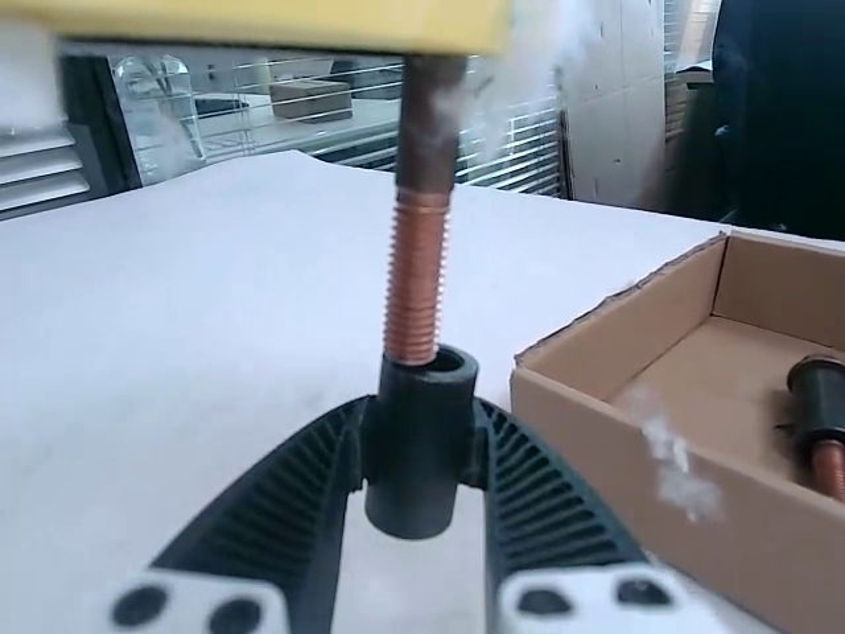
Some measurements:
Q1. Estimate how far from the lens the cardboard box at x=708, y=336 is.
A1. The camera sees the cardboard box at x=708, y=336 at a depth of 26.9 centimeters.

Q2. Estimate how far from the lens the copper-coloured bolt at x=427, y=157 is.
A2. The camera sees the copper-coloured bolt at x=427, y=157 at a depth of 9.3 centimeters.

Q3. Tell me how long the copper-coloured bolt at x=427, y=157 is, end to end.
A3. The physical length of the copper-coloured bolt at x=427, y=157 comes to roughly 5.0 centimeters.

